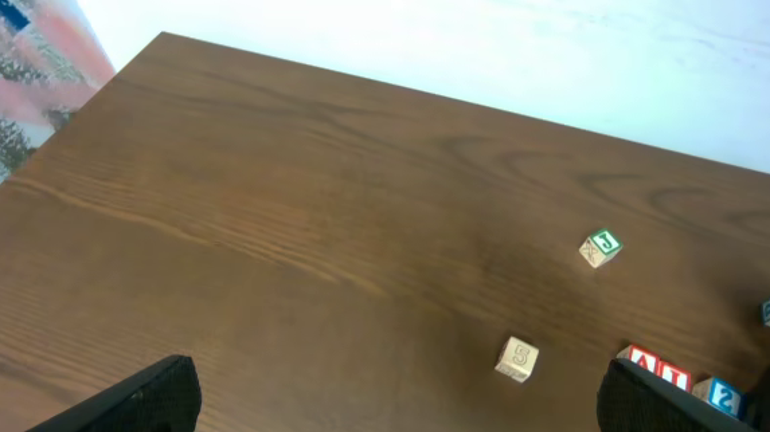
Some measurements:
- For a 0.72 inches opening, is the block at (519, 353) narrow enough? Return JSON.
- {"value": false}
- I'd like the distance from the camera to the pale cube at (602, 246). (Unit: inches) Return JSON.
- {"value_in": 19.8}
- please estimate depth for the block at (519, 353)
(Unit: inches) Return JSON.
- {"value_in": 16.8}
